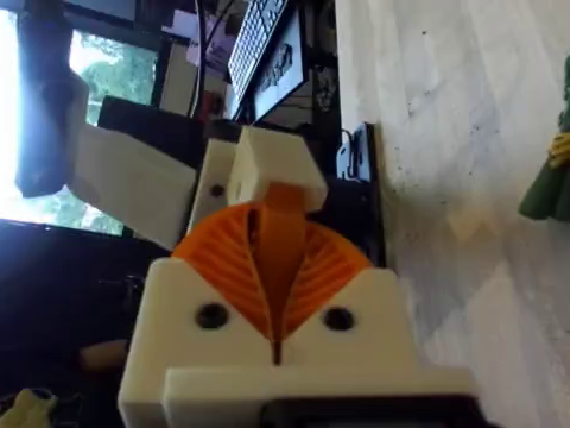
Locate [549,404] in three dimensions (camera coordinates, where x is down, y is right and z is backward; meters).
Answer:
(0.102, 0.141, -0.241)

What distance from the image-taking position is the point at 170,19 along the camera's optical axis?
2.231 meters

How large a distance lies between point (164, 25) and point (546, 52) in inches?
91.05

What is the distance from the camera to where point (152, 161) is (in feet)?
0.878

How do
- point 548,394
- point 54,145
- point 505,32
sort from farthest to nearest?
point 505,32, point 54,145, point 548,394

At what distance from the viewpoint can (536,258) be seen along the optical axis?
265 mm

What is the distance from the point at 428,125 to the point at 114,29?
324.3 cm

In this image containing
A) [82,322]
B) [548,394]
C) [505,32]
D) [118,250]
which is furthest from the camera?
[118,250]

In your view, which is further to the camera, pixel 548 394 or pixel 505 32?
pixel 505 32

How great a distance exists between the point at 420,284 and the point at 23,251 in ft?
5.751

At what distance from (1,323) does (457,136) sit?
1.646 meters

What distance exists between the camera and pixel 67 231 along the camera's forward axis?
1825mm

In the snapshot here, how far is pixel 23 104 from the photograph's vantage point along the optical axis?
25.6 cm

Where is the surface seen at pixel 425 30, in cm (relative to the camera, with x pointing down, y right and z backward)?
(-17.9, 13.6, -42.6)

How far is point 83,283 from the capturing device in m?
1.680

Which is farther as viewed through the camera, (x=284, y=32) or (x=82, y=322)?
(x=82, y=322)

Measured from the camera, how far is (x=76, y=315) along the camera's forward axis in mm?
1574

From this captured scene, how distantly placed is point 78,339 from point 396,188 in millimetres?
1451

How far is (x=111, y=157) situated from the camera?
270 mm

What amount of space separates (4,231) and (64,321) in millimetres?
489

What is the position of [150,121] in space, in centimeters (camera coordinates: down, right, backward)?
(-7.5, -10.9, -34.6)

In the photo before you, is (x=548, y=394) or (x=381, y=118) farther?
(x=381, y=118)

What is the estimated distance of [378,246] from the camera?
0.421 m
